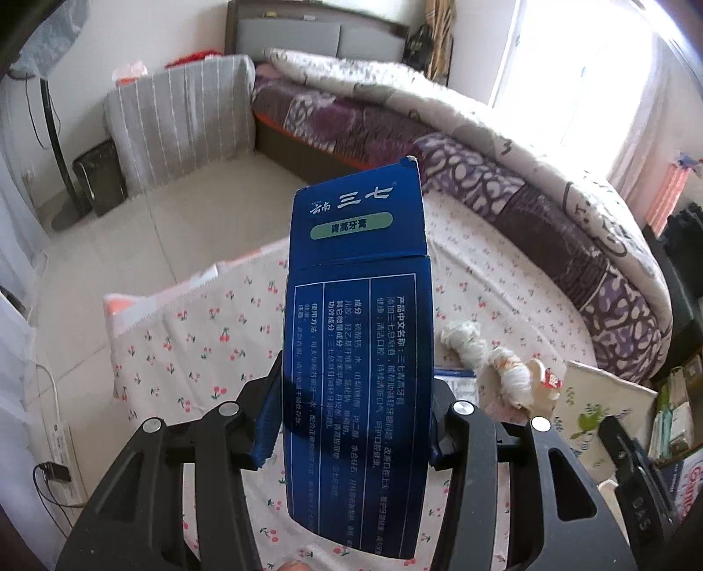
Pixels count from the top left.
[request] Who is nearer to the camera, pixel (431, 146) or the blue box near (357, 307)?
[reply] The nearer one is the blue box near (357, 307).
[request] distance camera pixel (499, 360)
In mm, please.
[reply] I'd estimate 285mm.
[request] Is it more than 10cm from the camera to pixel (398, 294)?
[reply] No
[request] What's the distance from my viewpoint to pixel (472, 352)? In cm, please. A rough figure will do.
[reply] I'd say 28cm.
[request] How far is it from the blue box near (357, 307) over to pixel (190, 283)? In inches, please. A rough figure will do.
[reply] About 12in apart.
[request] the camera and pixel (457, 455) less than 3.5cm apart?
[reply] No
